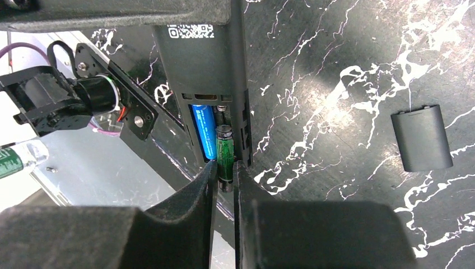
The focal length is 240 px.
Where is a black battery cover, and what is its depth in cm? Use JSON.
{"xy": [421, 137], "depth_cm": 23.4}
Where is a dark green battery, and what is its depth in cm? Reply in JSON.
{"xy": [224, 147], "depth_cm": 13.4}
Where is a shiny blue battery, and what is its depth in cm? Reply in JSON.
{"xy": [204, 131], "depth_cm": 13.3}
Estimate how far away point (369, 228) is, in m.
0.032
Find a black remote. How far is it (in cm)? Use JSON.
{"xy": [201, 61], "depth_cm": 10.1}
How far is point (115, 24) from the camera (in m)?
0.084
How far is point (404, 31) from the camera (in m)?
0.219
